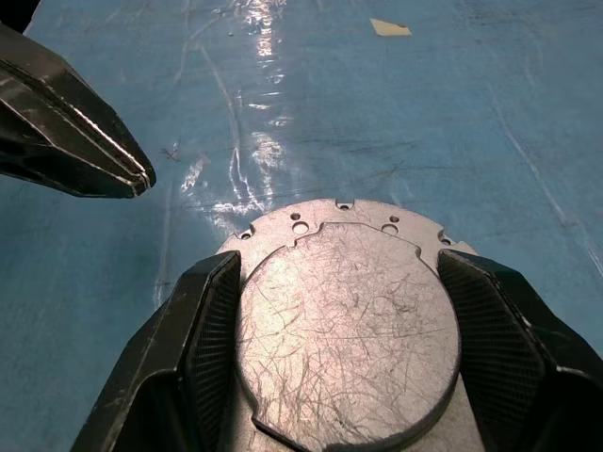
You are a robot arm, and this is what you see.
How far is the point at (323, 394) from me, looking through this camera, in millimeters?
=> 74 millimeters or so.
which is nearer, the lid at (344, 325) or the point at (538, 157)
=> Should be the lid at (344, 325).
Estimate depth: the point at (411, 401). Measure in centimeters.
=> It's about 7.2 centimeters away.
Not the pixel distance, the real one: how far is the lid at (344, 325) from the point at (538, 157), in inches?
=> It comes to 6.2 inches.
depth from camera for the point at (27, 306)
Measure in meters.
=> Approximately 0.149 meters.
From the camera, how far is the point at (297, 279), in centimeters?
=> Looks like 9.4 centimeters.
